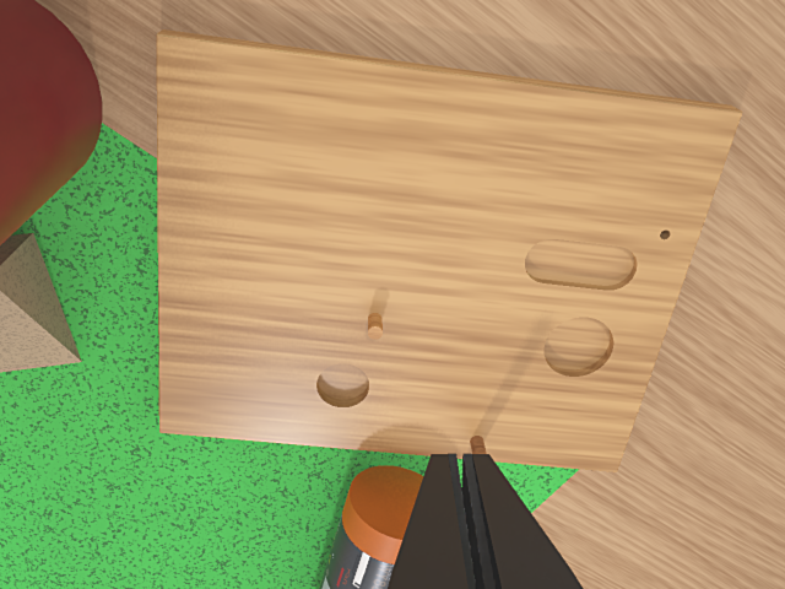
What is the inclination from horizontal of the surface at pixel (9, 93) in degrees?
90
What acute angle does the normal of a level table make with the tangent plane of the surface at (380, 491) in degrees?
0
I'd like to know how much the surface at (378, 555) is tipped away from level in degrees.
18
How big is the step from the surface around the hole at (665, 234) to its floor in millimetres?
6
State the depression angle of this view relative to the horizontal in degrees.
62
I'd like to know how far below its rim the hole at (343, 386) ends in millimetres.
6
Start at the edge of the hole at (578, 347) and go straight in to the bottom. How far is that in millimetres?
5
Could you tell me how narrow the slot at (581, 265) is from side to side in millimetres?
20
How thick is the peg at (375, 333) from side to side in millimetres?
6
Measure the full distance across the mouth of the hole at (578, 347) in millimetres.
31
